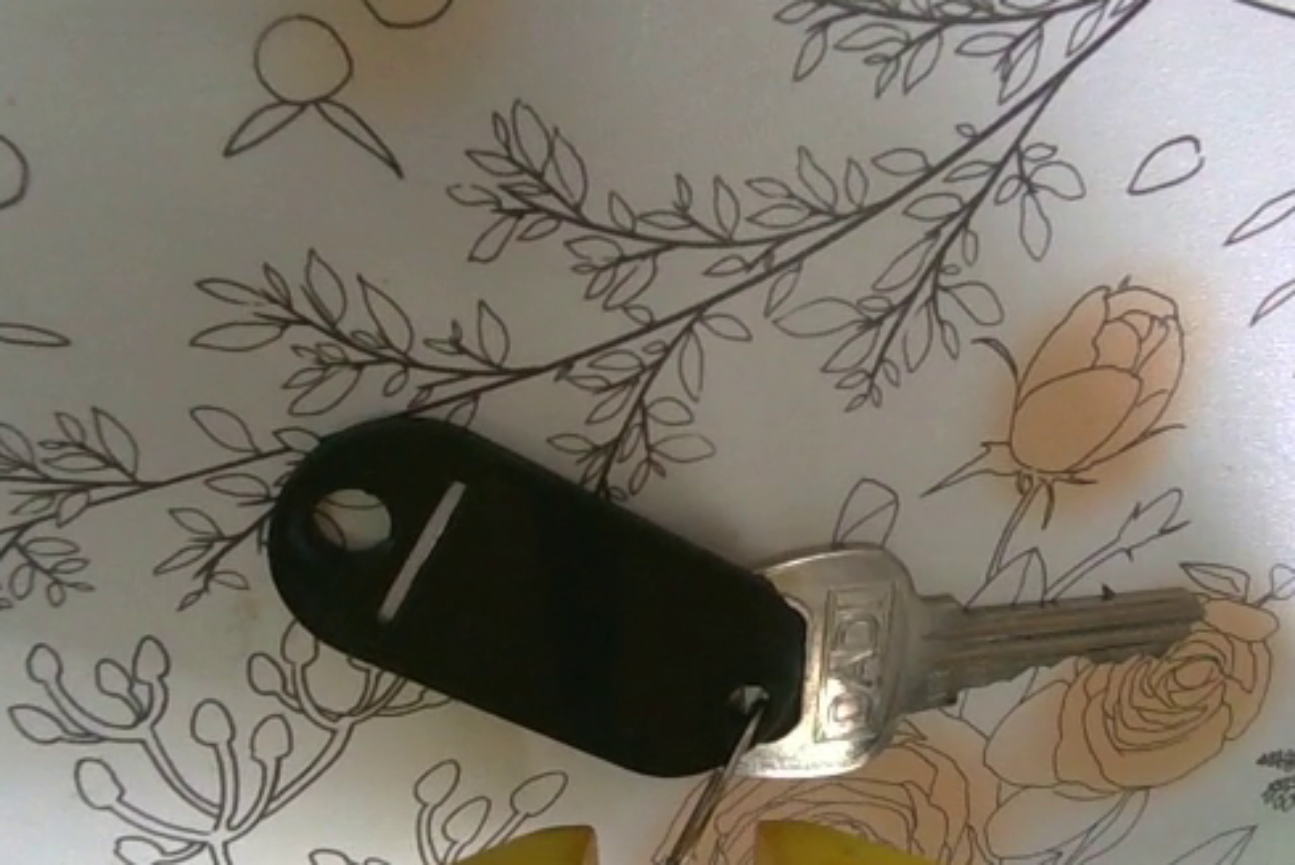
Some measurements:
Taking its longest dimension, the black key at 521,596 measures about 0.050 metres.
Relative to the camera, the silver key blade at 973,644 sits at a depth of 0.102 metres.
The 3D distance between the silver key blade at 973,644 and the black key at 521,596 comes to 0.045 metres.
